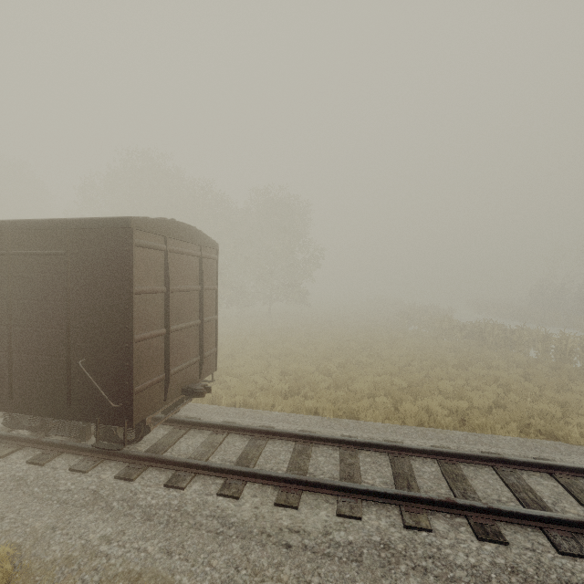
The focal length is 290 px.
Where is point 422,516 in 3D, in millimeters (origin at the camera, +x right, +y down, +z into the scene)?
(2080, 3599, 4672)

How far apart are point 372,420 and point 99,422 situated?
6.92 m

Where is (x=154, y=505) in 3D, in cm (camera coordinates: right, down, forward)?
(-233, 362, 496)

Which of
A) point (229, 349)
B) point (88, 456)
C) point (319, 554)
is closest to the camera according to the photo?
point (319, 554)

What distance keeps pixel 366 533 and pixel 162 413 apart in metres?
5.62

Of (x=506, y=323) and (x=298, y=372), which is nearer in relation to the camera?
(x=298, y=372)

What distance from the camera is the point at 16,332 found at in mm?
5551

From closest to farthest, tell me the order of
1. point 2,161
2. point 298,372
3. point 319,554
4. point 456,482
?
point 319,554 → point 456,482 → point 298,372 → point 2,161

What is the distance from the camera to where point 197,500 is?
16.4 feet

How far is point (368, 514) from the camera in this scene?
478 cm

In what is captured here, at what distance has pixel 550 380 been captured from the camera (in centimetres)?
1293

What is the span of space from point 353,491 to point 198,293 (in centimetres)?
537

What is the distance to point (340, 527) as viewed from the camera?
451 cm

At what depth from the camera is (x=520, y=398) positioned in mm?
10609

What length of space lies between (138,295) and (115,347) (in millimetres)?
986

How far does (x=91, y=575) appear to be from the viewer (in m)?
3.92

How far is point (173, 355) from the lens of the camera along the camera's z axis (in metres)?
6.38

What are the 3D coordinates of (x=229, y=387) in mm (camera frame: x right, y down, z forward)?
(-2467, 3763, 11523)

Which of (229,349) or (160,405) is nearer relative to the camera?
(160,405)

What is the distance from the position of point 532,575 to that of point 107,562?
18.9 feet

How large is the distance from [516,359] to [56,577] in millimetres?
19283

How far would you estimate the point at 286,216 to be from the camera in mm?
30000

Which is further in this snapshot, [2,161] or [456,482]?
[2,161]
